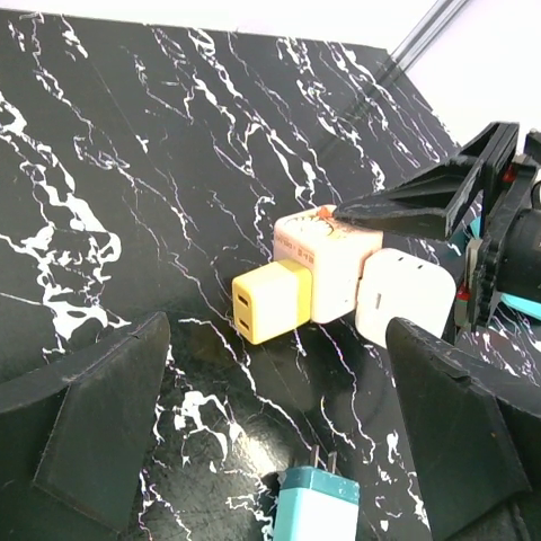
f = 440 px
Estimate the yellow plug near [272, 295]'s real width, not how big it looks in the image. In cm, please. -> The span of the yellow plug near [272, 295] from edge to edge is 5.2 centimetres.
How far off is the white plug adapter near [334, 248] from whoever took this picture? In cm, please. -> The depth at the white plug adapter near [334, 248] is 26.5 centimetres.
